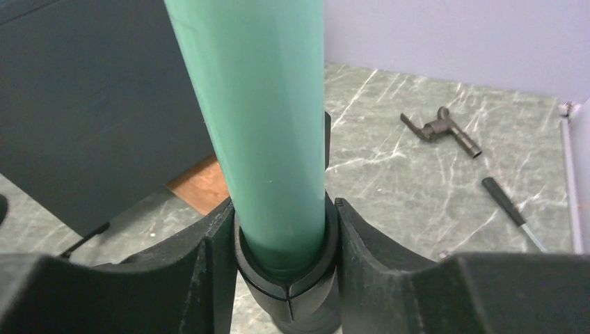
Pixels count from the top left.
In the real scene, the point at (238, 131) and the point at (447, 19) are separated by 546 mm, point to point.
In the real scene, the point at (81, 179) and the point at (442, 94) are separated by 615 mm, point to point.
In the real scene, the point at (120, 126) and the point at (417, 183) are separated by 453 mm, point to point.
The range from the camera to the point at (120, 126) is 428 mm.
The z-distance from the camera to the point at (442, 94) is 565 mm.
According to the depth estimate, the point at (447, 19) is 494 mm from the camera.
